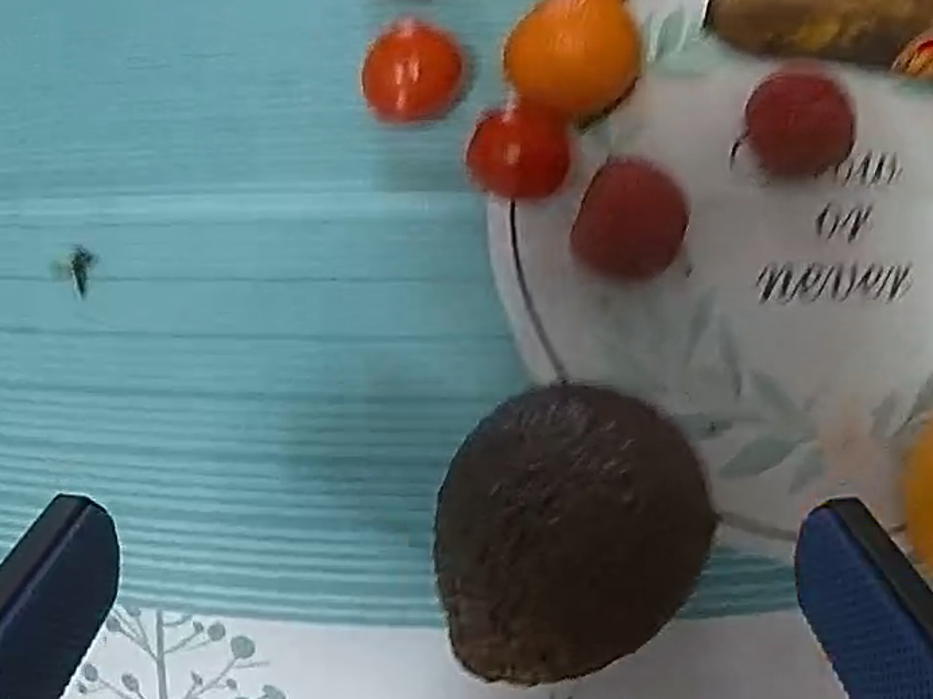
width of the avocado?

6.0 cm

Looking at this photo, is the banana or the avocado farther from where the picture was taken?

the banana

